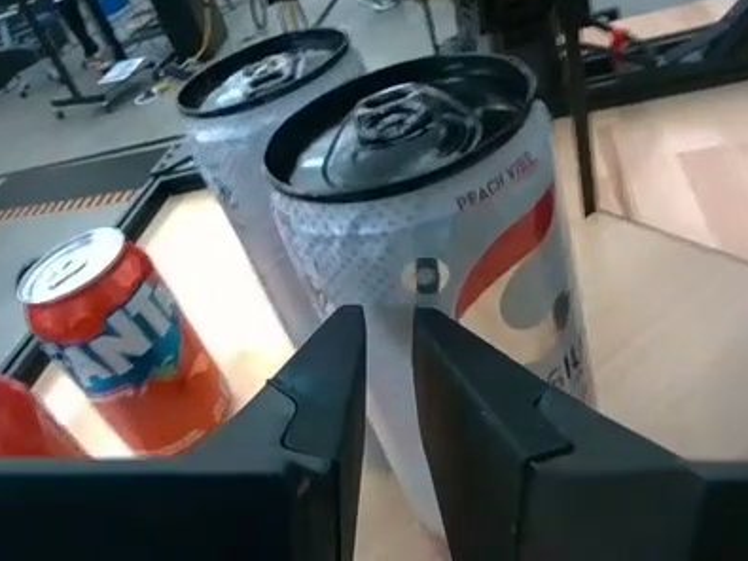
axial distance tip to the orange can at pixel <108, 334> - 152 millimeters.
sideways move to the white peach can at pixel <432, 258> - Right 7 millimeters.
Wrist image vertical direction from the gripper's centerline for the white peach can at pixel <432, 258> - Up.
sideways offset of the orange can at pixel <108, 334> from fingertips - Left 114 millimeters.
